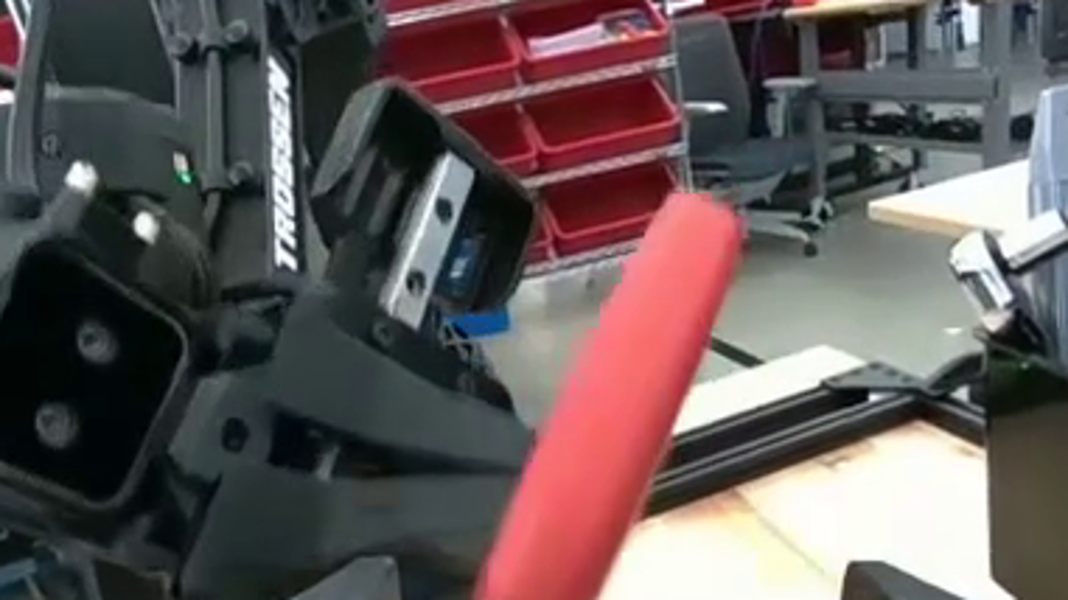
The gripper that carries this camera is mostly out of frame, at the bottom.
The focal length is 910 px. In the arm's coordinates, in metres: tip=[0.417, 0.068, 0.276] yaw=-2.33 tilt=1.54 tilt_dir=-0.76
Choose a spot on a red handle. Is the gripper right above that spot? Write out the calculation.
Red handle: pixel (590, 472)
Spot straight below the gripper: (623, 586)
Offset right in the picture: about 0.000 m
Offset up in the picture: about 0.000 m
Picture right, in the arm's axes = (cos(yaw), sin(yaw)) = (cos(-2.33), sin(-2.33)) = (-0.688, -0.725)
Picture up, in the arm's axes = (-sin(yaw), cos(yaw)) = (0.725, -0.688)
Move = offset right * picture right + offset up * picture up = 0.000 * (-0.688, -0.725) + 0.000 * (0.725, -0.688) = (0.000, 0.000) m
Goal = tip + move = (0.417, 0.068) + (0.000, 0.000) = (0.417, 0.068) m
Distance to move = sqrt(0.000^2 + 0.000^2) = 0.000 m
Lined up (within 0.02 m)? 0.000 < 0.02, so yes
